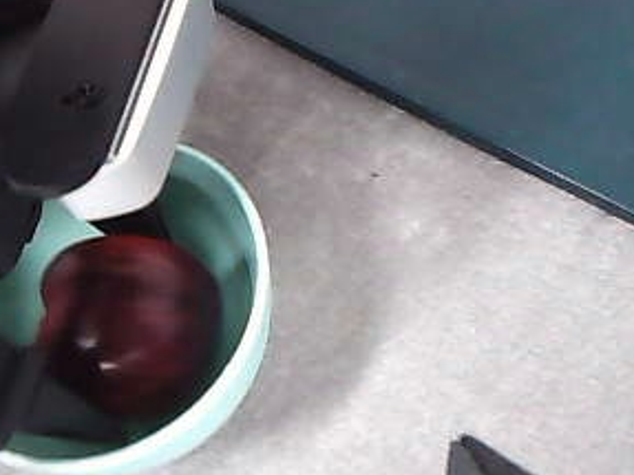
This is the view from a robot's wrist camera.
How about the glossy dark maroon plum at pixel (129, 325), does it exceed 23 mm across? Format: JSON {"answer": true}
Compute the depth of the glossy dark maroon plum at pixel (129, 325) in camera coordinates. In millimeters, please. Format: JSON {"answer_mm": 305}
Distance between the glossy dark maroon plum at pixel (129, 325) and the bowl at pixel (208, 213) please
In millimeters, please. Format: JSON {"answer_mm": 55}
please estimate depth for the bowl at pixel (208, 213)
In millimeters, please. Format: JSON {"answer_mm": 338}
